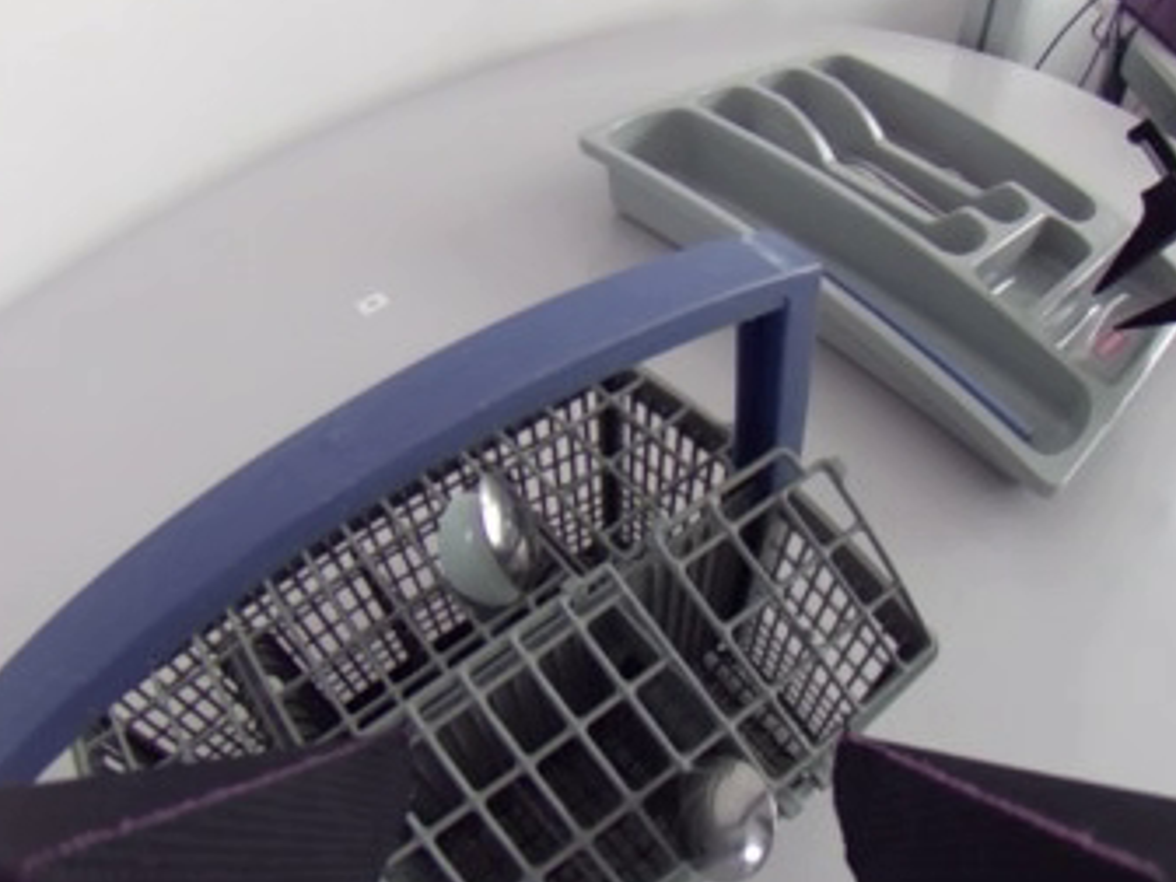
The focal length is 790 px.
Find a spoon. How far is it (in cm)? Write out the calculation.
Pixel: (729, 810)
Opposite edges: (680, 820), (775, 820)
Size in pixels = 775 - 680 = 95 px
Physical size: about 2.0 cm
Depth = focal length * physical size / size in pixels = 790 * 2.0 / 95 = 16.6 cm
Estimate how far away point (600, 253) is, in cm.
48.0
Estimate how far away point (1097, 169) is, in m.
0.589
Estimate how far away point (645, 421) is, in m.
0.263
